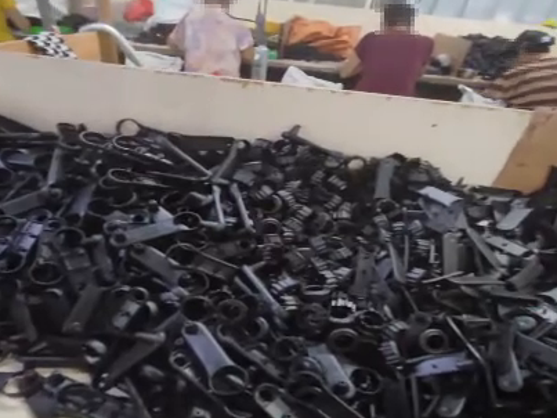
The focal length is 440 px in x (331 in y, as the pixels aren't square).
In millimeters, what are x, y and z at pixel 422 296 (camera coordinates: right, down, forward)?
(149, 121, 442)

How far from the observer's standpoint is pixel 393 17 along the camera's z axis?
2.279 m

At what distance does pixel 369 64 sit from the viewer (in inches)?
90.89

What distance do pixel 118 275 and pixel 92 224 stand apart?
102mm

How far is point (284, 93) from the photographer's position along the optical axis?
1.794ft

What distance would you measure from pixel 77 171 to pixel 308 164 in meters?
0.277

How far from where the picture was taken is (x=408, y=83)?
2.256 meters

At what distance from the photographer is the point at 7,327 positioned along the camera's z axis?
16.21 inches

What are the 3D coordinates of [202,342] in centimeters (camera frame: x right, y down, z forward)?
(-6.7, 15.8, 37.0)

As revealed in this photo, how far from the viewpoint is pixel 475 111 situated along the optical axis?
55.1 centimetres

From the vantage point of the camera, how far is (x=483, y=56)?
115.31 inches

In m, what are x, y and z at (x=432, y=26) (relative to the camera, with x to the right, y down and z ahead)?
(1.000, -1.544, 3.043)

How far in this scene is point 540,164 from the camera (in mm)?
591

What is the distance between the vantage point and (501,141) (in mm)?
570
